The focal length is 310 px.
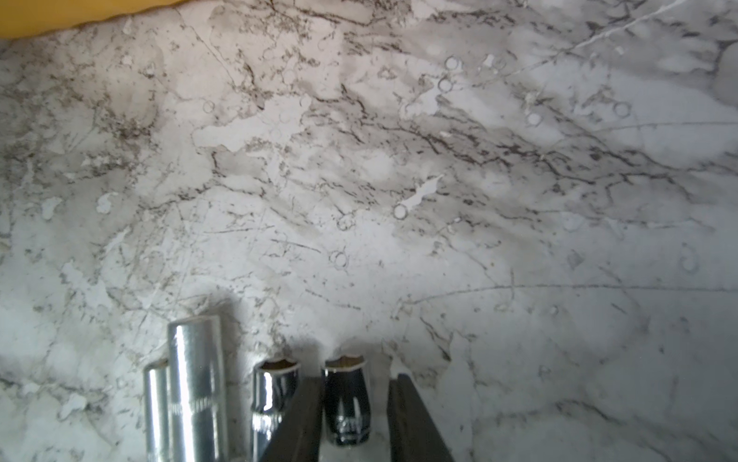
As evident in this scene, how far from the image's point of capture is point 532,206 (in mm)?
109

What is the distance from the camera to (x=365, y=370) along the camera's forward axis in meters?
0.103

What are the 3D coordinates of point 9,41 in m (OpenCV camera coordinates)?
(-0.163, -0.080, 0.130)

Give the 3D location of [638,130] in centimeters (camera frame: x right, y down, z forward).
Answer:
(9.1, -3.2, 10.9)

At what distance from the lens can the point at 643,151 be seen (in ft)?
0.356

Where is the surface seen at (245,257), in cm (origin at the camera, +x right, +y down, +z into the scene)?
(-4.6, 0.9, 11.5)

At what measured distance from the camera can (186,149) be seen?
120 millimetres

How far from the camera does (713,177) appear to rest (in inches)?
4.19

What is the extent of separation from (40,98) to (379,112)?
147 millimetres

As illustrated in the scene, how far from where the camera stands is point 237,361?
11.2 cm

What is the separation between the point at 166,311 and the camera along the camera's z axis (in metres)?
0.115

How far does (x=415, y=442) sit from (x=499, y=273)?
0.058 m

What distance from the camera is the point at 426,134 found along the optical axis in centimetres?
11.4

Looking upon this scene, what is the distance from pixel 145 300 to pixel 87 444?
0.171ft

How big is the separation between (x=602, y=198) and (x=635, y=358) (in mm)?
48

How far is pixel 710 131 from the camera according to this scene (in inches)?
4.24

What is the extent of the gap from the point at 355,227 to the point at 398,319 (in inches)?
1.31

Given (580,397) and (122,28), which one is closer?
(580,397)

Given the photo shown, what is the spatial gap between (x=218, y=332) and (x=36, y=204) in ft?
0.319

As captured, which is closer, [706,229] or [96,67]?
[706,229]
